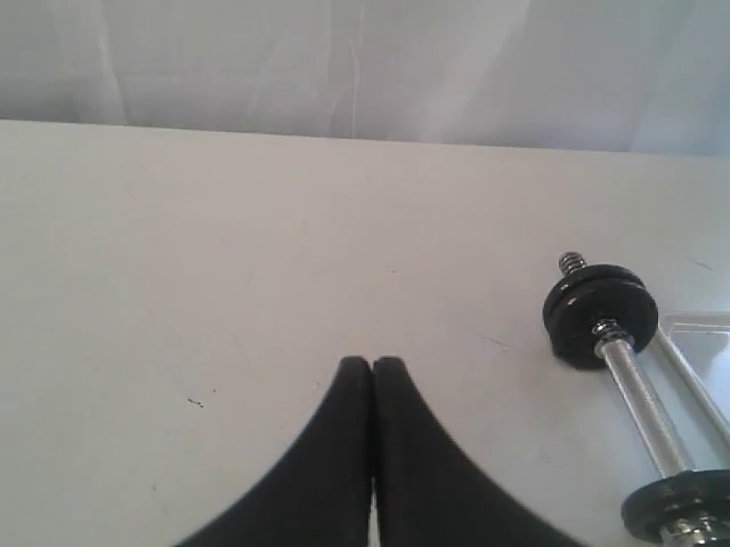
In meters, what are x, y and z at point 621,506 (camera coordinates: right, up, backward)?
(0.183, -0.183, -0.402)

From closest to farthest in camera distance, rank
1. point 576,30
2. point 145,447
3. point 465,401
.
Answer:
1. point 145,447
2. point 465,401
3. point 576,30

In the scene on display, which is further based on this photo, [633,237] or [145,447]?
[633,237]

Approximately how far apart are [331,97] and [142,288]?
1.270ft

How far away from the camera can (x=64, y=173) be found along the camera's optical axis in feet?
2.13

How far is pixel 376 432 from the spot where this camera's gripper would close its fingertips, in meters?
0.03

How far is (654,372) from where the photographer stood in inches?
19.93

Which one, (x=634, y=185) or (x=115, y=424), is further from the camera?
(x=634, y=185)

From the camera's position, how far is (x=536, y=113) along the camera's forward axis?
2.691 ft

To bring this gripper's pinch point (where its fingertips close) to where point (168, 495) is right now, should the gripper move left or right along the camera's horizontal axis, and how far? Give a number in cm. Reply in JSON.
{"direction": "left", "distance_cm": 12.7}

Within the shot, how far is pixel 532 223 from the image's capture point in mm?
697

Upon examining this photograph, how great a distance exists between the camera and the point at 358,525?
0.06 metres

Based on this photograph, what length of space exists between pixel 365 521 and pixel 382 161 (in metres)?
0.73

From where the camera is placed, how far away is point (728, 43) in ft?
2.56

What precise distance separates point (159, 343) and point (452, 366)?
0.811ft

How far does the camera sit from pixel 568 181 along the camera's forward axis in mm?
797

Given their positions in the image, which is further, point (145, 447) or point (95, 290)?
point (95, 290)

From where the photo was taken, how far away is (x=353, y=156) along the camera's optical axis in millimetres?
777

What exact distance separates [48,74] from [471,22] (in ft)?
1.76

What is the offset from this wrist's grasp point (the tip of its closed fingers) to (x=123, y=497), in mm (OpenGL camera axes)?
(-153, -126, -240)

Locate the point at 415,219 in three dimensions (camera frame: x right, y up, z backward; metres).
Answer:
(0.063, 0.034, -0.671)

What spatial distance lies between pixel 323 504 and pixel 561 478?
0.40 metres

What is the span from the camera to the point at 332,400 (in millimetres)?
96

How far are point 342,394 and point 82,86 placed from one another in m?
0.76

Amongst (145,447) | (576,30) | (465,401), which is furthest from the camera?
(576,30)

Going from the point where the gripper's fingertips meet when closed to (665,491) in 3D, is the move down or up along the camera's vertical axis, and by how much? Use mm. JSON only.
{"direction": "down", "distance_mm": 115}

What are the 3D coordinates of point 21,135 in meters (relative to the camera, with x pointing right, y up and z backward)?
(-0.424, 0.140, -0.705)
